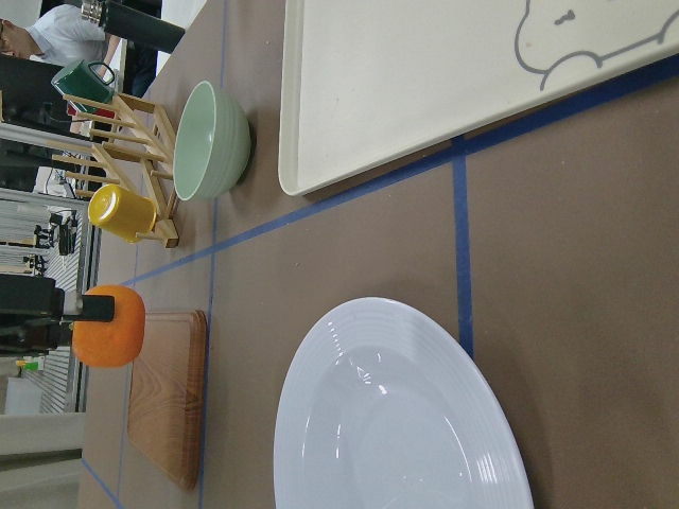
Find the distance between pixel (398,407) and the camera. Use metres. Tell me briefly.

Pixel (398,407) lies at roughly 0.303 metres from the camera.

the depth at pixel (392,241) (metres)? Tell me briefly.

Along the camera's viewing axis, pixel (392,241) is 0.341 metres out.

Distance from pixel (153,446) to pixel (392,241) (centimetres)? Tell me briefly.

distance from pixel (392,241) to pixel (153,446) is roughly 54.1 centimetres

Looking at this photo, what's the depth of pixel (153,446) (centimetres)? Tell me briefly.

Pixel (153,446) is at a depth of 69.1 centimetres.

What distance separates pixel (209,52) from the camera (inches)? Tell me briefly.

The distance from the camera to pixel (209,52) is 28.3 inches.

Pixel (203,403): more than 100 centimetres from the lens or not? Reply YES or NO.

NO

